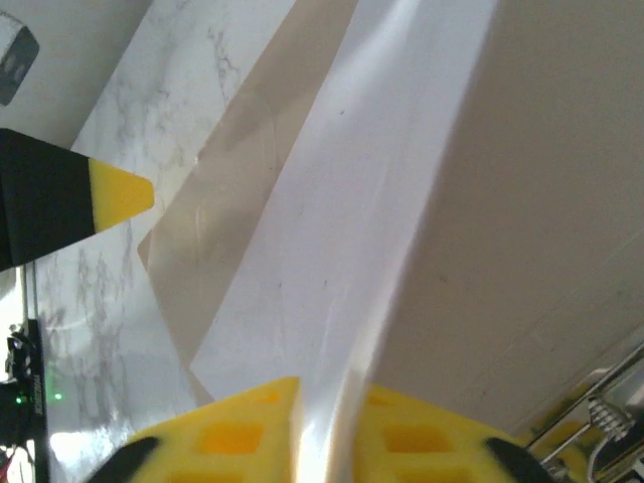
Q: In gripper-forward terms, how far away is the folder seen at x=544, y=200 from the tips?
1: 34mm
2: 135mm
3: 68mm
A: 3
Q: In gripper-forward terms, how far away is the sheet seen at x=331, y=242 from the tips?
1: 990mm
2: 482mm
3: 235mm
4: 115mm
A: 4
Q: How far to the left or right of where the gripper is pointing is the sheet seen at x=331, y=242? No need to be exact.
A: right: 3mm
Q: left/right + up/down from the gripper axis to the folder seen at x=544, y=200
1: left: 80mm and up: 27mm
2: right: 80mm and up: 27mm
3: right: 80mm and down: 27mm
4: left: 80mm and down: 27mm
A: 2
